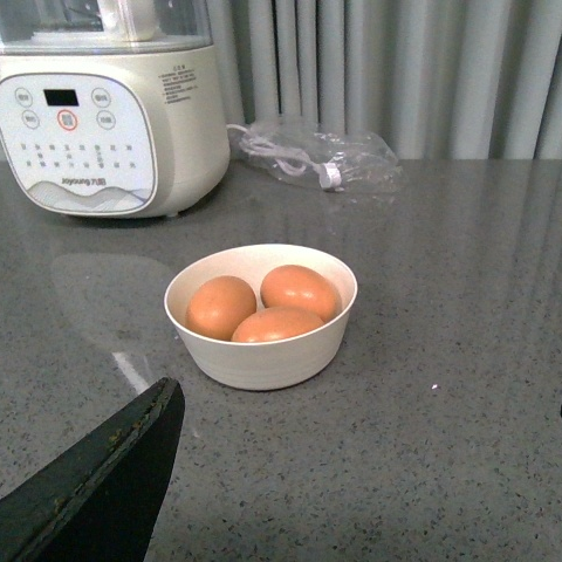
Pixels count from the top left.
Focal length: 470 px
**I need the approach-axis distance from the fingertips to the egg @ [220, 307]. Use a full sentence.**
In the pointing direction, the distance still to close between the jaws and the egg @ [220, 307] is 16.3 cm.

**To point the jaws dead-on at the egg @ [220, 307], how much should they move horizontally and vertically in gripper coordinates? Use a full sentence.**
The in-plane displacement from the gripper axis to the egg @ [220, 307] amounts to 7.3 cm to the left and 8.3 cm down.

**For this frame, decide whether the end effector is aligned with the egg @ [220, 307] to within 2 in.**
No

